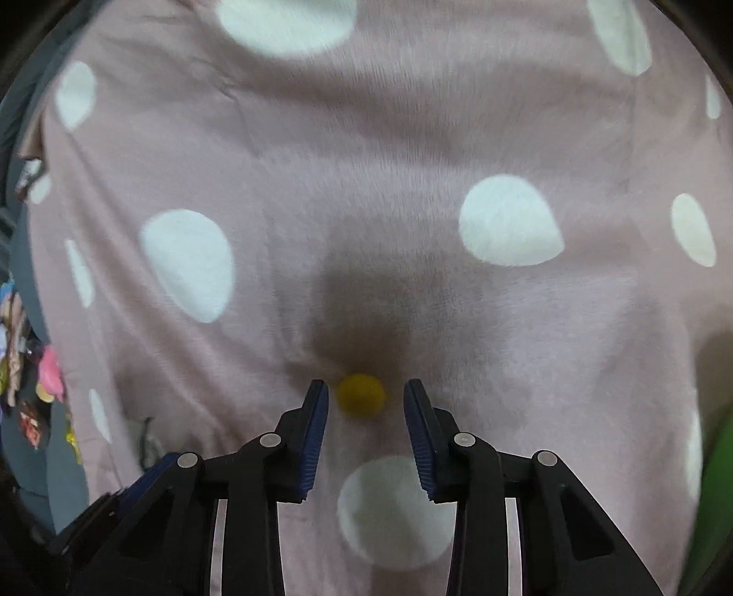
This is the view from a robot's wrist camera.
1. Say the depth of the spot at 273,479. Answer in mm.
67 millimetres.
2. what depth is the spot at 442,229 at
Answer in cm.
15.2 centimetres or so.
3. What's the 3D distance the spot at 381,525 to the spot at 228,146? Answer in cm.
Roughly 22.9 centimetres in a straight line.
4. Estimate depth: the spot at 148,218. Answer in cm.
Maybe 13.0 centimetres.
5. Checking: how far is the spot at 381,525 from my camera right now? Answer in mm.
Estimated at 119 millimetres.
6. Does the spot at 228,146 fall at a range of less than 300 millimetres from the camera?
yes
